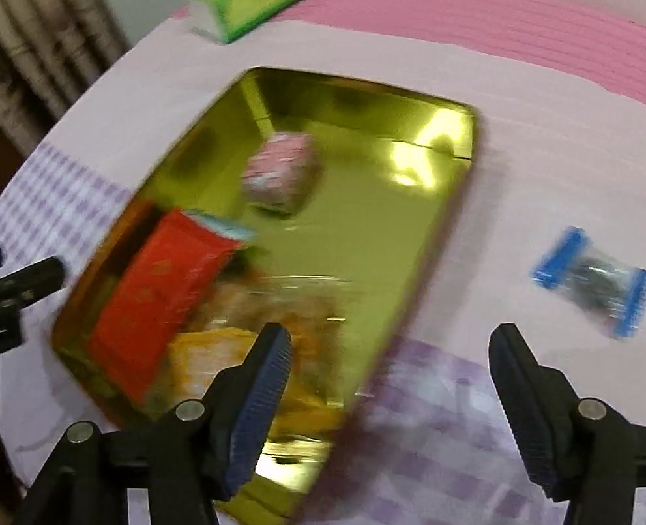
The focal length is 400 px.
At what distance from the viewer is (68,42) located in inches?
29.57

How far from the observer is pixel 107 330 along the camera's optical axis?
21.2cm

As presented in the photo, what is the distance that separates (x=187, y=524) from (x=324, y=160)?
9.65 inches

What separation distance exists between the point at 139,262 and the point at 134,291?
19mm

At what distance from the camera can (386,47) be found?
32.0 centimetres

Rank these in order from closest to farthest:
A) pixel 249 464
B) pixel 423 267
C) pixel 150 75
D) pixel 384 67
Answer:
pixel 249 464 < pixel 423 267 < pixel 384 67 < pixel 150 75

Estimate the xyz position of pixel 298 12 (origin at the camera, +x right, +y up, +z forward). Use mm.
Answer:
(-37, 280, 390)

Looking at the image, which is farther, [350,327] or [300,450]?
[350,327]

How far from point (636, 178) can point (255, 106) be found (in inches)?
11.14

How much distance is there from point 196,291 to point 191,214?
0.197ft

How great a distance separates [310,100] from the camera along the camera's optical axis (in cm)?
26.9

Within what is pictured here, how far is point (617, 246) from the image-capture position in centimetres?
18.9

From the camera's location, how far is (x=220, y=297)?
0.211m

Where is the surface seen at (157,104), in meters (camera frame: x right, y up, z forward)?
(-0.174, 0.154, 0.361)

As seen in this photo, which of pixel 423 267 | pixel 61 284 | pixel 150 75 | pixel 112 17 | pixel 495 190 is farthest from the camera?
pixel 112 17

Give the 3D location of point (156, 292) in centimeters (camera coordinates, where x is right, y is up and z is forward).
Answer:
(-9.6, -1.8, 21.6)

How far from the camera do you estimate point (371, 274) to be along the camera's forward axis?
22.2 cm

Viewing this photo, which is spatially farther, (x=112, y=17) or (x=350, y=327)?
(x=112, y=17)

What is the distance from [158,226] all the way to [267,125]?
11.8 centimetres

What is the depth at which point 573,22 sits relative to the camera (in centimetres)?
28.6

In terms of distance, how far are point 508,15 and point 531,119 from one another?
0.517 ft

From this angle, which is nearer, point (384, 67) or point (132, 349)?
point (132, 349)

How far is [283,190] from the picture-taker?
24.4 centimetres
